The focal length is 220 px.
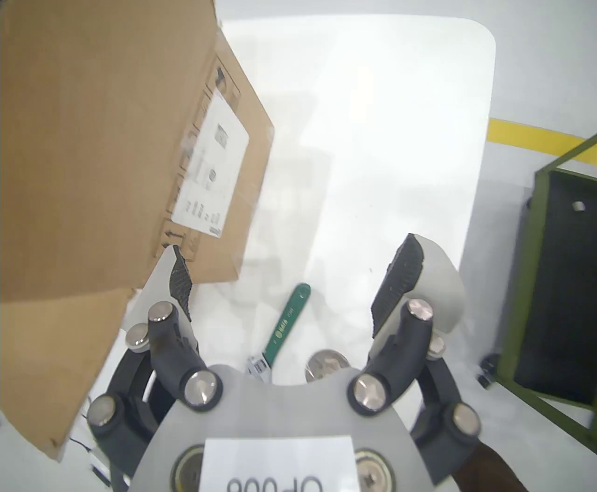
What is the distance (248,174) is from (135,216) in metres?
0.160

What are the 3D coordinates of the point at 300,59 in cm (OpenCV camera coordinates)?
(1.4, -28.2, 34.1)

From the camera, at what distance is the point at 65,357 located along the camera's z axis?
0.148 metres

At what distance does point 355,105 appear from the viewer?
1.004ft

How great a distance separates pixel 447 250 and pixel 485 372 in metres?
0.771

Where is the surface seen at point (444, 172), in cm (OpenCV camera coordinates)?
(18.7, -8.0, 26.4)

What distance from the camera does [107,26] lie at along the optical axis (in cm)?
10.1

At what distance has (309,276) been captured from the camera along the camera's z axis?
0.288 meters

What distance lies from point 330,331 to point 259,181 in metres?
0.220

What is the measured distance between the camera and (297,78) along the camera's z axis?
1.104 feet

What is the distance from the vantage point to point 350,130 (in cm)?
30.2

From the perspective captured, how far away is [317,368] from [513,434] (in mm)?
974

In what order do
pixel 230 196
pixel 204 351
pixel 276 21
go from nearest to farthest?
pixel 230 196 → pixel 204 351 → pixel 276 21

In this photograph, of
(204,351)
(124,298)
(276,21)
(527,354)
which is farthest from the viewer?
(527,354)

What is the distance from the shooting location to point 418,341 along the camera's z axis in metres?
0.069

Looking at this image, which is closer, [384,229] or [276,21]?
[384,229]

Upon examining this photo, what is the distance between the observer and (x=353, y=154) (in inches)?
11.66

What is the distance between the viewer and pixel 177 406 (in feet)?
0.177

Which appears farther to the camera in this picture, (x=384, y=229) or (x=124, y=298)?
(x=384, y=229)

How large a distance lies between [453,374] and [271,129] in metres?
0.966

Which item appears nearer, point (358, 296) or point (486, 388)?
point (358, 296)

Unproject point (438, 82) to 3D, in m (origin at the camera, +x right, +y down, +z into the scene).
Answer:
(0.197, -0.208, 0.280)

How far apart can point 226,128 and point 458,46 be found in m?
0.339
